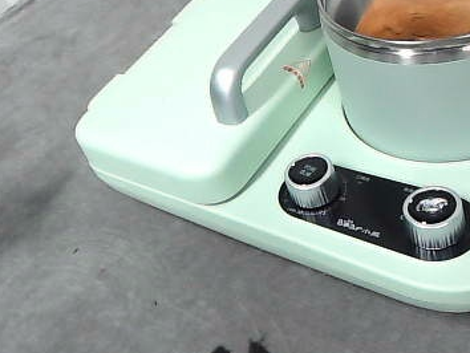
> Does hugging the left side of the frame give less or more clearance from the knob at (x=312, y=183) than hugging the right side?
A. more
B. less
A
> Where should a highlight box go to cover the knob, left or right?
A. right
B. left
A
